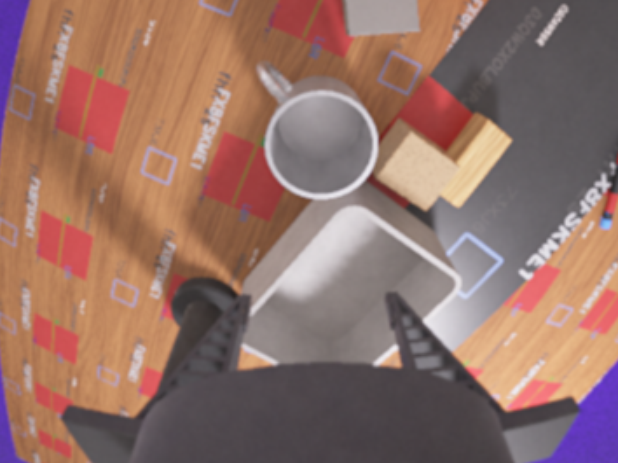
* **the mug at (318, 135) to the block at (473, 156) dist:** 6.0 in
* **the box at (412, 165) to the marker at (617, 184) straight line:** 11.3 in
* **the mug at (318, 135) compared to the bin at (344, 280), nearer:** The mug
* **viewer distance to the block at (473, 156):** 14.8 in
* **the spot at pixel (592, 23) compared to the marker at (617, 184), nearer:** The spot at pixel (592, 23)
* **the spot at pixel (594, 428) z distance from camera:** 71.3 in
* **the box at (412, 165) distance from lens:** 14.2 in
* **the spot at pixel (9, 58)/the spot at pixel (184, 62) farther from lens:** The spot at pixel (9, 58)
